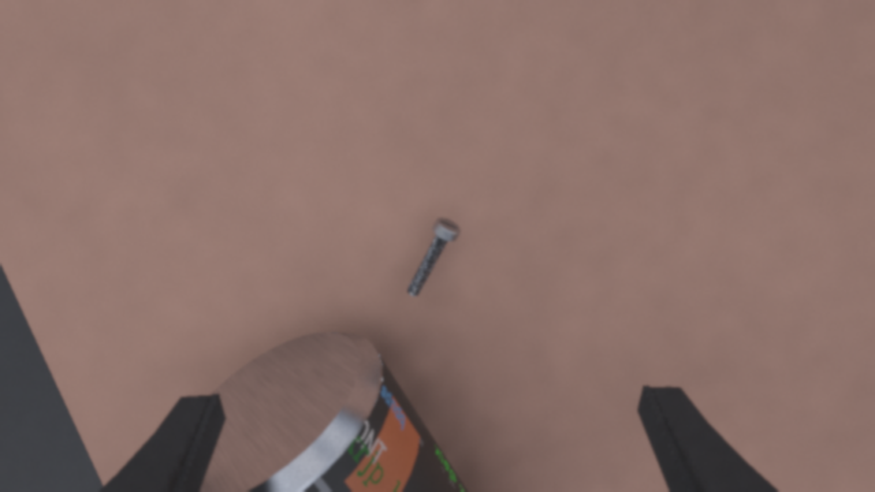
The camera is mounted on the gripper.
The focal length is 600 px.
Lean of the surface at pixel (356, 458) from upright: 34°
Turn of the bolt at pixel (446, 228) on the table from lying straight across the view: 65°
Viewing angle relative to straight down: 29°
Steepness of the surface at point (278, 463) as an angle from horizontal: 89°
